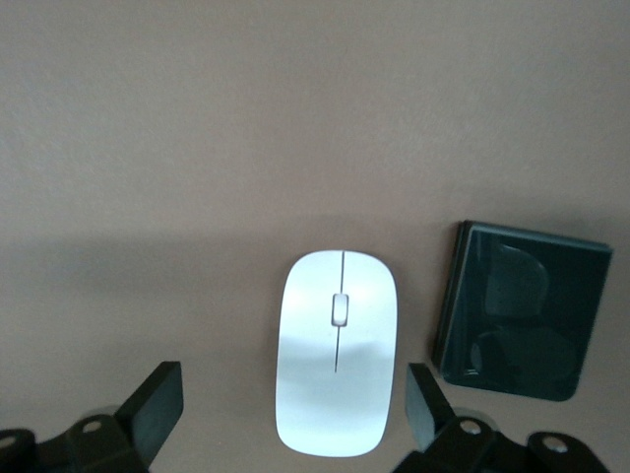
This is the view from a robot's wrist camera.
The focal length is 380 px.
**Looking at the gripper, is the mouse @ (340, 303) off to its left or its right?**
Right

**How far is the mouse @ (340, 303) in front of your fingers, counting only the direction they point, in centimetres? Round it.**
2 cm

